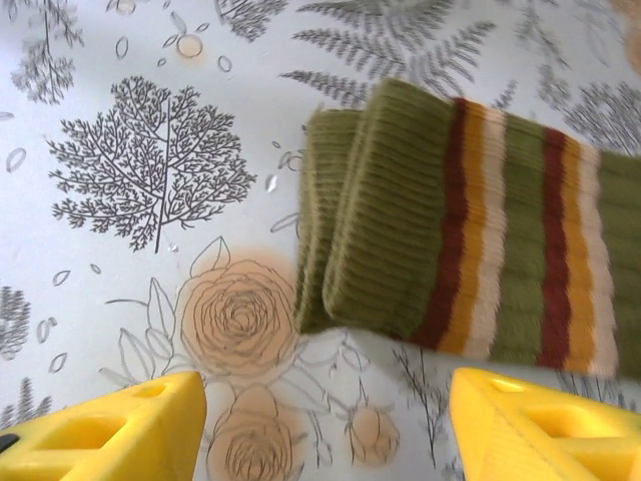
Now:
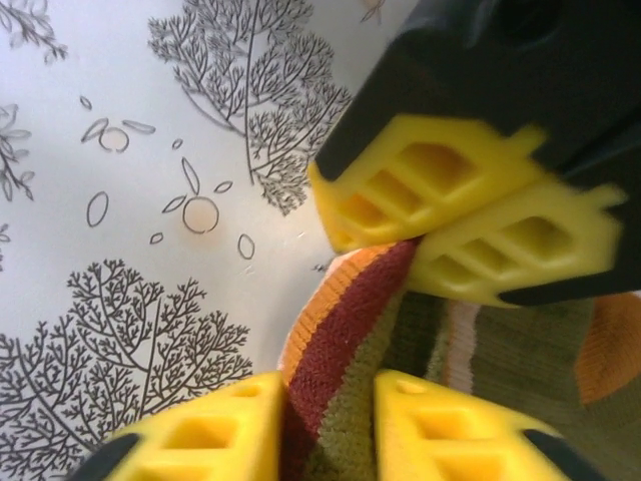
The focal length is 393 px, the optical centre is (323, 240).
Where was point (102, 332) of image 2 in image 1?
[135, 118]
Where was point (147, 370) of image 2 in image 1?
[167, 141]
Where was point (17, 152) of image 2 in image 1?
[71, 19]
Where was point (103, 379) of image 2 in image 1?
[140, 145]
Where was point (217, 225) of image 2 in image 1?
[202, 52]
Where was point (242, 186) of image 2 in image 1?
[216, 26]
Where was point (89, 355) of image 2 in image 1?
[129, 131]
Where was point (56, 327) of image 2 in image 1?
[107, 115]
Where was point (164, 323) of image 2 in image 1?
[174, 112]
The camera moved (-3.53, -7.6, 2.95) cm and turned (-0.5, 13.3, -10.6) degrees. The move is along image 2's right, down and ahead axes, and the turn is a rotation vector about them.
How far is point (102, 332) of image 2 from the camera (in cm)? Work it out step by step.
Match in image 1: (135, 118)
Lens distortion: small
Without the rotation = (135, 118) rotated by (0.5, -13.3, 10.6) degrees = (38, 49)
Parallax in y = 49 - 332 = -283 px
Pixels from centre = 49 - 240 = -191 px
Depth = (focal length × move down - pixels from centre × move ahead) / parallax = (393 × (-7.6) - (-191) × 2.95) / (-283) = (-2986.8 - (-563.45)) / (-283) = -2423.35 / (-283) = 8.6 cm
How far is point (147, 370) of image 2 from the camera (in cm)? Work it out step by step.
Match in image 1: (167, 141)
Lens distortion: small
Without the rotation = (167, 141) rotated by (0.5, -13.3, 10.6) degrees = (74, 85)
Parallax in y = 85 - 370 = -285 px
Pixels from centre = 85 - 240 = -155 px
Depth = (focal length × move down - pixels from centre × move ahead) / parallax = (393 × (-7.6) - (-155) × 2.95) / (-285) = (-2986.8 - (-457.25)) / (-285) = -2529.55 / (-285) = 8.9 cm
